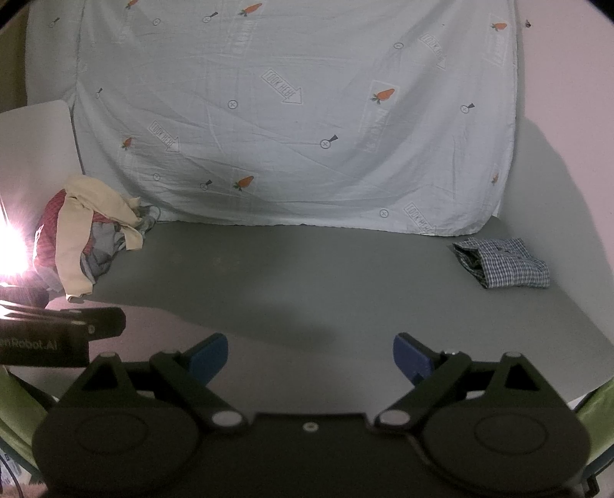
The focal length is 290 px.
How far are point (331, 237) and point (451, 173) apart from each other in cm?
44.5

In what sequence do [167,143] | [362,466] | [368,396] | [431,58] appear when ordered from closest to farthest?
[362,466] → [368,396] → [431,58] → [167,143]

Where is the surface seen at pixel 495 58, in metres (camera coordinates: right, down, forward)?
(0.600, -0.687, 0.599)

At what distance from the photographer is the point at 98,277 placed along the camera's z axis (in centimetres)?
62.6

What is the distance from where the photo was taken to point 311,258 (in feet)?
2.453

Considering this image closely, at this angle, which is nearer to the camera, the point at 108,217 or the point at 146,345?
the point at 146,345

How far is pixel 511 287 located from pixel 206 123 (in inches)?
38.91

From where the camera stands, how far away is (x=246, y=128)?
29.30 inches

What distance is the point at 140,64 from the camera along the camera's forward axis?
0.628 metres

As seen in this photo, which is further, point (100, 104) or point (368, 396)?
point (100, 104)

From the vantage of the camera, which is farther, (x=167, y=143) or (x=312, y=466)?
(x=167, y=143)

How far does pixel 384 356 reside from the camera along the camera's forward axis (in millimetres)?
458

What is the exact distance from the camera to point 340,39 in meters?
0.616

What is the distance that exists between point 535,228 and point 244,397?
962mm

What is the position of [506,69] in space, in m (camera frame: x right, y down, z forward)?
(0.649, -0.664, 0.615)

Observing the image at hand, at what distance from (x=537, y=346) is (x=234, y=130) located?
3.112 ft

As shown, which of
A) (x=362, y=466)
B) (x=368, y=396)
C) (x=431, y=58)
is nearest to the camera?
(x=362, y=466)

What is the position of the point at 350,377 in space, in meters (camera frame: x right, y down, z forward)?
(0.058, 0.172, 0.421)

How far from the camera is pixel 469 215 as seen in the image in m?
0.864

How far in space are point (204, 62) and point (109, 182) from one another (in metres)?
0.571

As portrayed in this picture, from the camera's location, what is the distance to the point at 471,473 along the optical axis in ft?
0.117

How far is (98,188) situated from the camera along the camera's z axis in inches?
26.11

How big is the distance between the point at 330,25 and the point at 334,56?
0.106 meters
